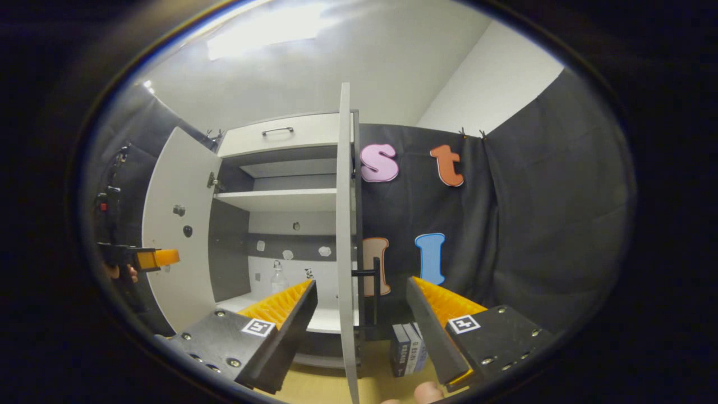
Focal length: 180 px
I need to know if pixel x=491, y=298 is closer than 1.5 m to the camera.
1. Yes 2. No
1. Yes
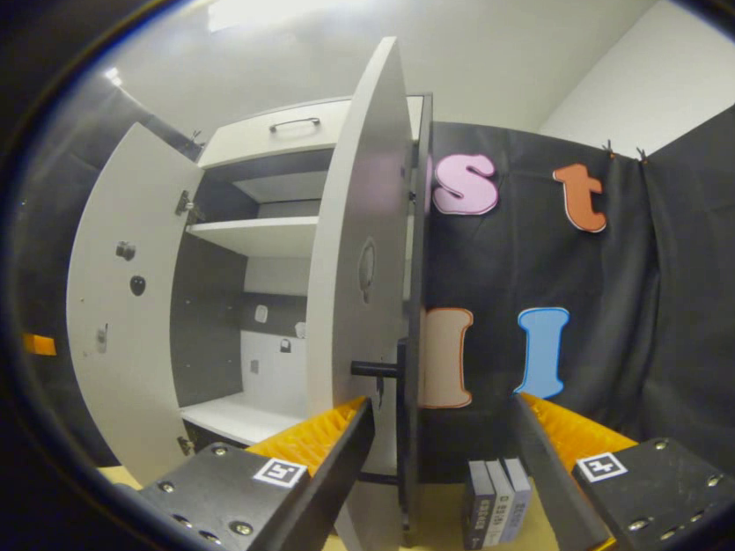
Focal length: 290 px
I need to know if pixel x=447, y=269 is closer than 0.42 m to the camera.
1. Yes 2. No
2. No
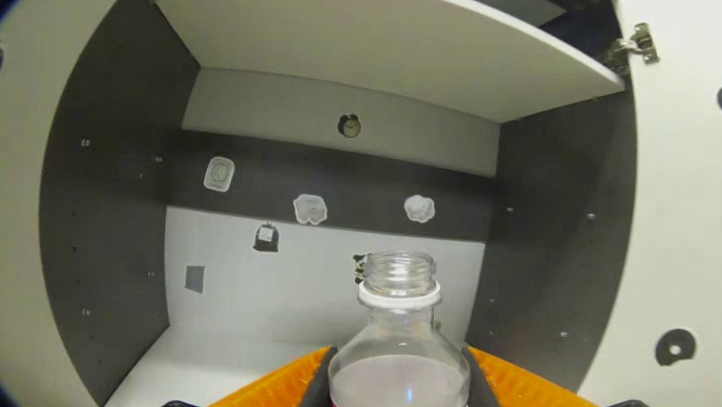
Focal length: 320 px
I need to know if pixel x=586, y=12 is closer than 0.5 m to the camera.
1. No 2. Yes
2. Yes
